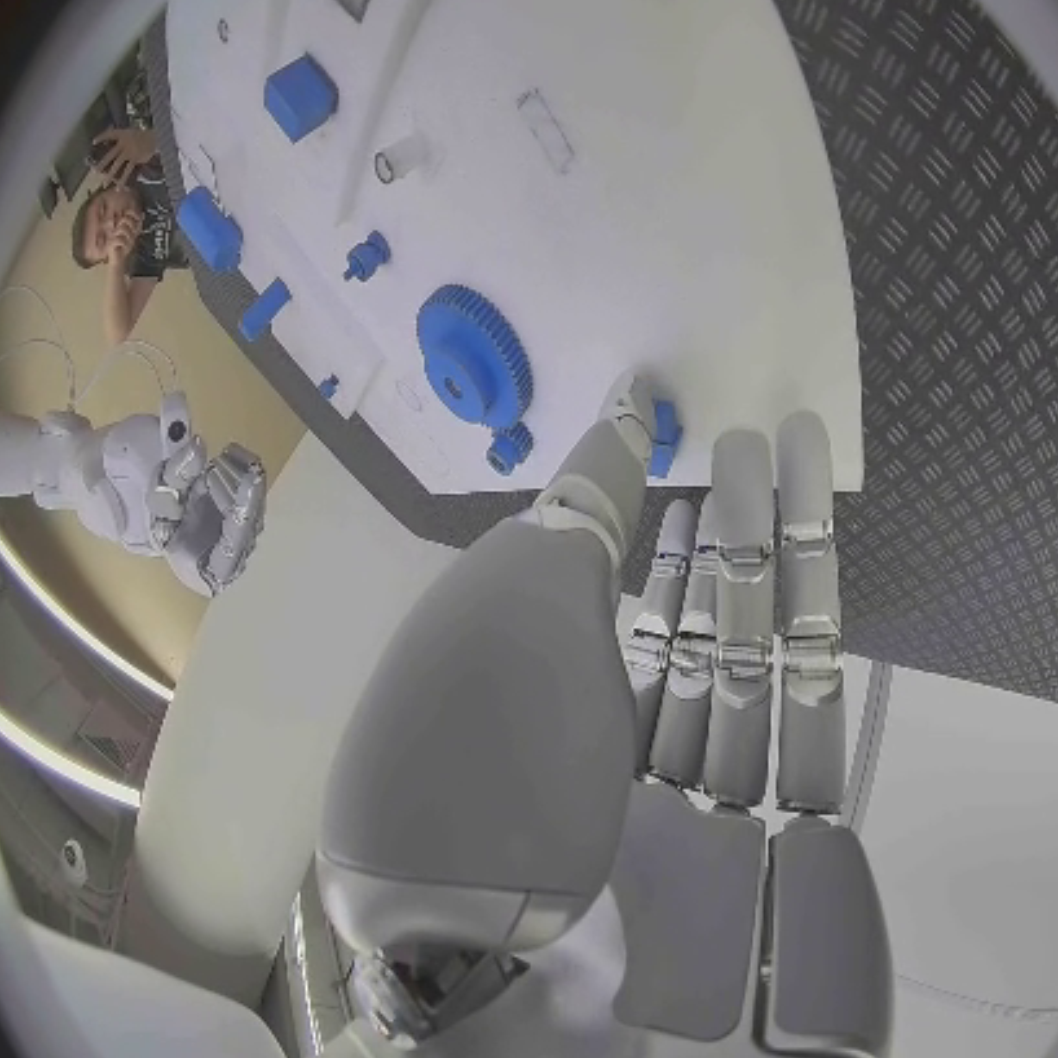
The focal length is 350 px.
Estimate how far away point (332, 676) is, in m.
1.12
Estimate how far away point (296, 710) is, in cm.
98.0
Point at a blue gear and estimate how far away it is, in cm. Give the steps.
Location: (472, 350)
Opposite edges: (421, 307), (524, 410)
Span in pixels = sqrt((524 - 421)^2 + (410 - 307)^2) = 146 px
Actual span ≈ 5.7 cm
Distance from the camera = focal length * actual span / span in pixels = 350 * 5.7 / 146 = 13.7 cm
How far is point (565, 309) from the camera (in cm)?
11.0
